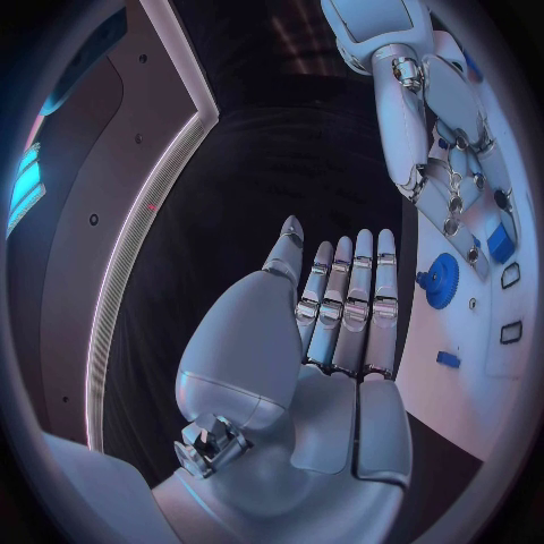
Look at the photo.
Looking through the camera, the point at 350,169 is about 604 mm away.
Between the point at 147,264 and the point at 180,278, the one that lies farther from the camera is the point at 147,264.
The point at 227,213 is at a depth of 721 mm.
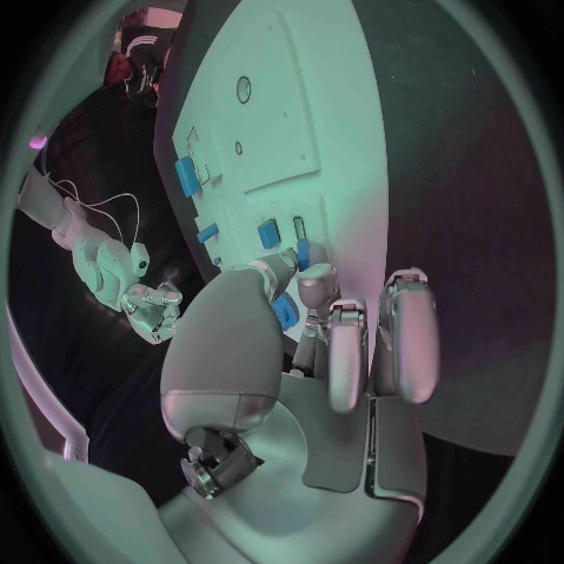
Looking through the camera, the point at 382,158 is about 80 mm away.
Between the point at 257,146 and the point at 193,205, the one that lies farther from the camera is the point at 193,205.
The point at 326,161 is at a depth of 106 mm.
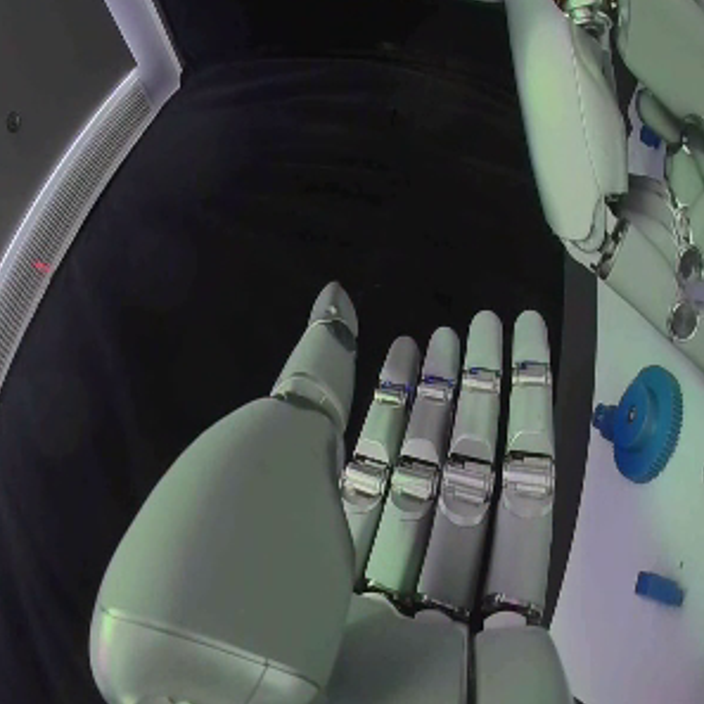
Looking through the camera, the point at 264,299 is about 647 mm away.
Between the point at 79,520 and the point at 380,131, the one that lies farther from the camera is the point at 380,131.
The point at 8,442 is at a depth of 593 mm.
